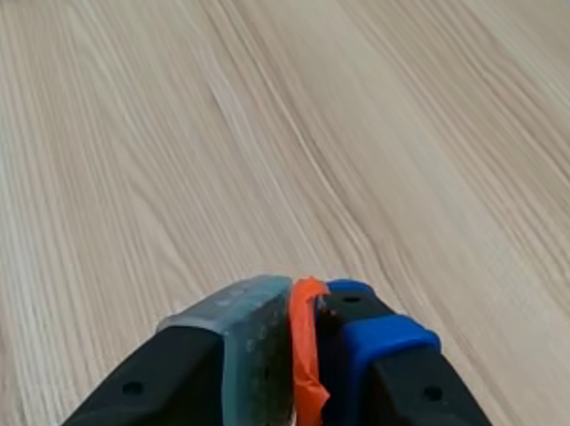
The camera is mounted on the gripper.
Euclidean distance the surface at x=391, y=345 to the surface at x=385, y=23: 43 centimeters
distance from camera to the surface at x=2, y=381: 34 centimeters
the surface at x=12, y=221 camera distance: 41 centimeters
straight-line distance the surface at x=2, y=381 to the surface at x=29, y=168: 13 centimeters
the surface at x=385, y=23 range from camera: 50 centimeters
d(the surface at x=546, y=178, the surface at x=435, y=257): 9 centimeters
extra depth of the surface at x=29, y=168 over the surface at x=435, y=257: 6 centimeters
